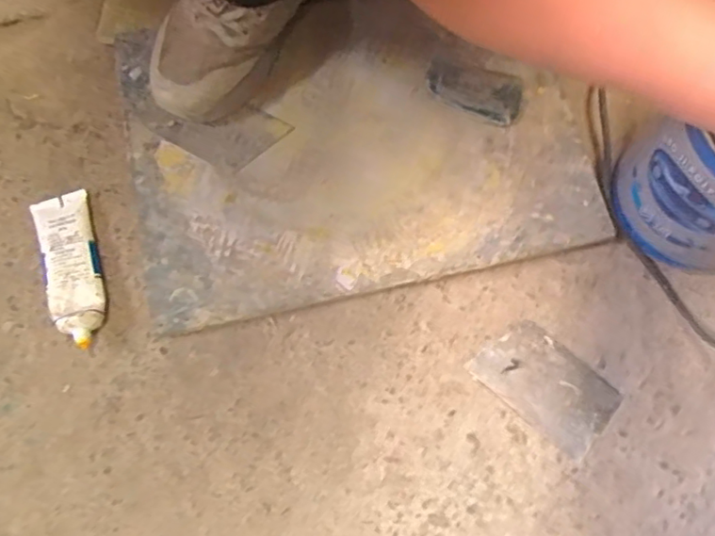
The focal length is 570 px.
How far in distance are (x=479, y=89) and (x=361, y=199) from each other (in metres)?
0.17

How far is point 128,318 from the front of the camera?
1.742 ft

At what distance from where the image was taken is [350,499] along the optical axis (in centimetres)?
49.2

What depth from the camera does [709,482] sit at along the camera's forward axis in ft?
1.64

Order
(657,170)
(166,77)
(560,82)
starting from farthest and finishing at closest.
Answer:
(560,82) > (166,77) > (657,170)

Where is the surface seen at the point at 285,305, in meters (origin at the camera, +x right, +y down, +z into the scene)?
(-0.066, 0.035, 0.523)

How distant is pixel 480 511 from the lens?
0.49 meters

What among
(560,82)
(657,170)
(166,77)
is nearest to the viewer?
(657,170)

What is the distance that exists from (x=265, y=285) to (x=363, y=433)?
0.16 m

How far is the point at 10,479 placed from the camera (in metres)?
0.49

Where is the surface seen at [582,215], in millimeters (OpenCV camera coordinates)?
(216, -51, 545)

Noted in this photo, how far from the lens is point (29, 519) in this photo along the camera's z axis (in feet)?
1.58

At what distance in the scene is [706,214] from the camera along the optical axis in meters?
0.45

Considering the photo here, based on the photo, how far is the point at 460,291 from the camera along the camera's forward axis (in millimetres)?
545

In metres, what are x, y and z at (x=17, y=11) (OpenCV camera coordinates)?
(-0.353, -0.266, 0.606)

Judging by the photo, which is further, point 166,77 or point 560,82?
point 560,82

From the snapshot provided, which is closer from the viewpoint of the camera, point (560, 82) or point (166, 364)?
point (166, 364)

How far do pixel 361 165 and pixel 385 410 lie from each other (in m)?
0.24

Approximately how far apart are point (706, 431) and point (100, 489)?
540mm

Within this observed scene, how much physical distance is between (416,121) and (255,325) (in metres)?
0.26

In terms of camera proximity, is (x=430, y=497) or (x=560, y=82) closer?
(x=430, y=497)

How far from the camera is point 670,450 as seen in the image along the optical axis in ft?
1.66

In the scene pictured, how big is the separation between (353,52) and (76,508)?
1.659ft
